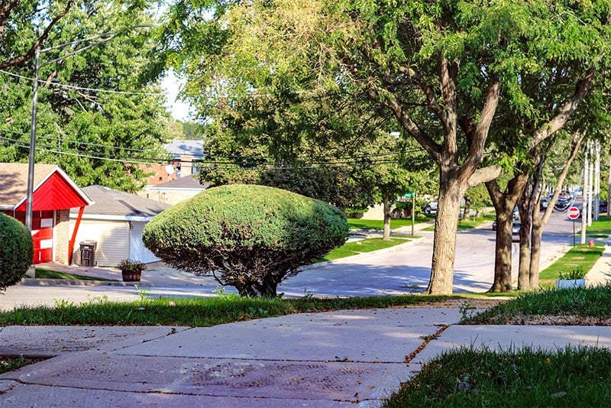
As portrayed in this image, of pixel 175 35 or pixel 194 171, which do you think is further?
pixel 194 171

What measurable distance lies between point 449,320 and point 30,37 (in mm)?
43316

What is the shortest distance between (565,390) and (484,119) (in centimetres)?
1400

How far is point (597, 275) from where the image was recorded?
3219 centimetres

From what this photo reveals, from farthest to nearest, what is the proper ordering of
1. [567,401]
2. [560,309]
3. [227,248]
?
[227,248]
[560,309]
[567,401]

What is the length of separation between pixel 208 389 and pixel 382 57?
1246 cm

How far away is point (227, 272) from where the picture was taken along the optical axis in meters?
14.1

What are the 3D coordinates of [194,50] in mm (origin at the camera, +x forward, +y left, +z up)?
(18422, 2586, 3564)

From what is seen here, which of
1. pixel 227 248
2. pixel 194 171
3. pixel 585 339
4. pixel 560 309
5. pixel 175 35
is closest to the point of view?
pixel 585 339

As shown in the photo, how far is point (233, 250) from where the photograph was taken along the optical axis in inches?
530

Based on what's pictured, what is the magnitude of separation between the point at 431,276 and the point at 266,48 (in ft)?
23.8

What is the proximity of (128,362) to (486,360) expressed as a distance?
3.15 metres

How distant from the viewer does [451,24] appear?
18156mm

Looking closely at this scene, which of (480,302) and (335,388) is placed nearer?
(335,388)

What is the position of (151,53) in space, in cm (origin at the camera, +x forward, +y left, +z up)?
(1962, 382, 374)

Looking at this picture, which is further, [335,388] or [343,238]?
[343,238]

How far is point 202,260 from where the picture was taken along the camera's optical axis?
45.2 ft

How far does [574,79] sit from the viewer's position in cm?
2111

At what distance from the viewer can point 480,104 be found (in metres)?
21.8

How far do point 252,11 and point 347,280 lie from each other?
19.4m

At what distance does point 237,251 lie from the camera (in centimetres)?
1360

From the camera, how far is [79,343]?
8.54 metres

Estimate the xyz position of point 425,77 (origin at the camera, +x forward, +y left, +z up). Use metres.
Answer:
(19.80, -2.99, 3.16)
